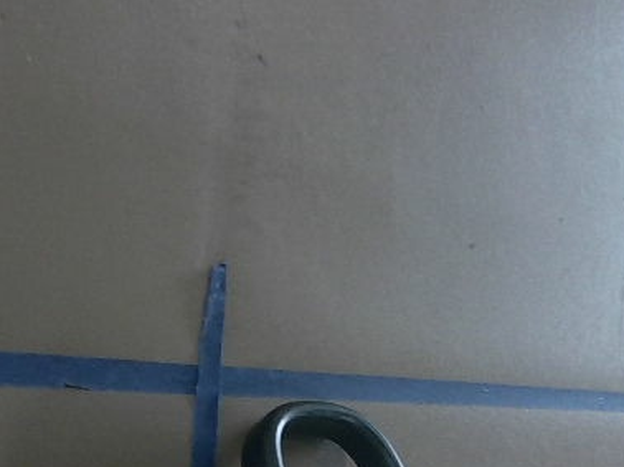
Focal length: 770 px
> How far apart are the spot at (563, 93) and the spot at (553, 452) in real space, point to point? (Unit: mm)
183 mm
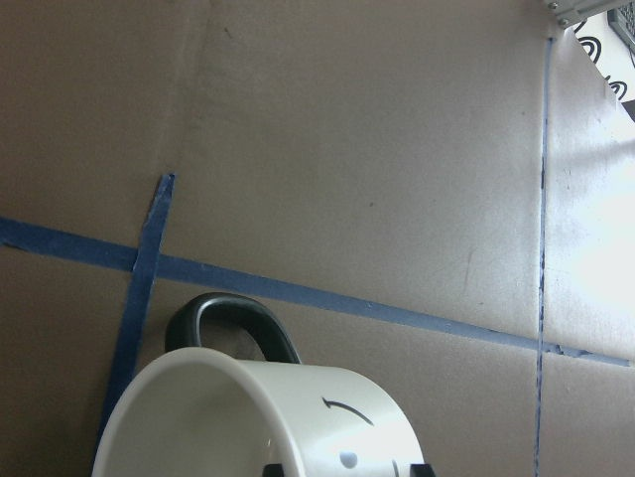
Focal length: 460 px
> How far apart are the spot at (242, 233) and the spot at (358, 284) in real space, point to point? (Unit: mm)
87 mm
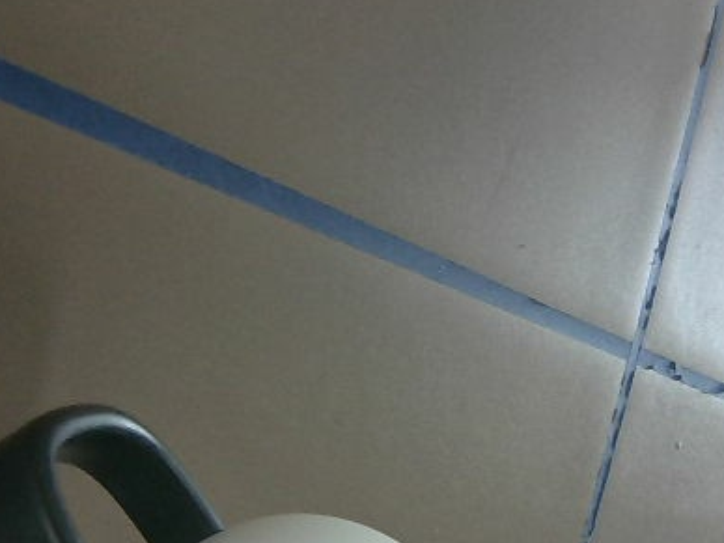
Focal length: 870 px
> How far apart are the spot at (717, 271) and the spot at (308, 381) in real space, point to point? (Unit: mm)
312 mm
